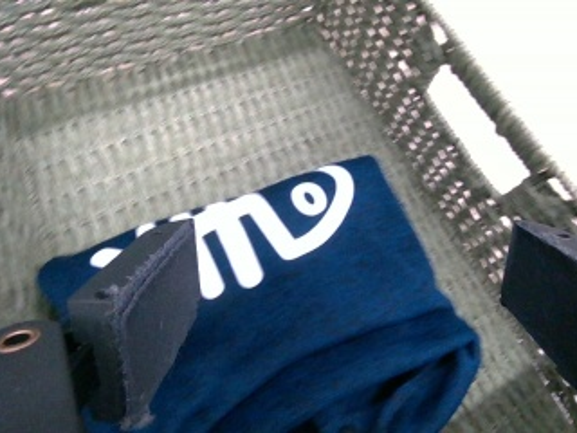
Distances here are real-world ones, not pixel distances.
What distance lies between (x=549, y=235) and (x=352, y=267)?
0.148 metres

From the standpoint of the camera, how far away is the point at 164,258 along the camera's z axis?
82 mm

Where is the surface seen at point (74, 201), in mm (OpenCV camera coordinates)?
(-145, -10, 277)

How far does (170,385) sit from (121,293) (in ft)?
0.528

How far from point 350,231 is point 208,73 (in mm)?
185

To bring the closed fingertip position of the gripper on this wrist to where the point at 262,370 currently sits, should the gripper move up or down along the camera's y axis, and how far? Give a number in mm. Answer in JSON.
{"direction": "down", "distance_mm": 72}

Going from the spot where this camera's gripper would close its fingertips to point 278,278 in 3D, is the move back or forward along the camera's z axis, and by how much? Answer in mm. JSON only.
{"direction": "forward", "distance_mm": 112}

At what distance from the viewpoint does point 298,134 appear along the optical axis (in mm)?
306

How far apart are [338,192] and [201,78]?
0.528 ft

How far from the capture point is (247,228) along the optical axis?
235 mm

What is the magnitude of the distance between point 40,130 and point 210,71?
0.432 ft

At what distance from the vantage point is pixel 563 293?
74mm

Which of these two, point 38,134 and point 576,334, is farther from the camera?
point 38,134

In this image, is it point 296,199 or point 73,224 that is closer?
point 296,199

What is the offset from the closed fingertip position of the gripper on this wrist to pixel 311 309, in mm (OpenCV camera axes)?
(-5, 44, 103)

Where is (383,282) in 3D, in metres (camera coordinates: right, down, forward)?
(0.055, 0.038, 0.221)

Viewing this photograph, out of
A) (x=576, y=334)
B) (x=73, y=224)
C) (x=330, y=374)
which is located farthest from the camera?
(x=73, y=224)

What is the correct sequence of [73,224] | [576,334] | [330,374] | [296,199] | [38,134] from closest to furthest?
[576,334] < [330,374] < [296,199] < [73,224] < [38,134]

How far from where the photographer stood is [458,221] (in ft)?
0.869

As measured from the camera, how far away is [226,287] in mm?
223

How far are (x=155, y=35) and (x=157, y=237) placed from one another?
0.880ft

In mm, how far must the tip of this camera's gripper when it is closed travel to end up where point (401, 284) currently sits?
122

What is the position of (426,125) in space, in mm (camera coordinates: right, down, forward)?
(94, -62, 260)

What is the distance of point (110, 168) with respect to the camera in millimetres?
287

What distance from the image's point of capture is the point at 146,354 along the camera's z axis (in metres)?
0.075

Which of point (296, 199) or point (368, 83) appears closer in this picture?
point (296, 199)

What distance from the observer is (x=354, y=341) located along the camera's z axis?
210 millimetres
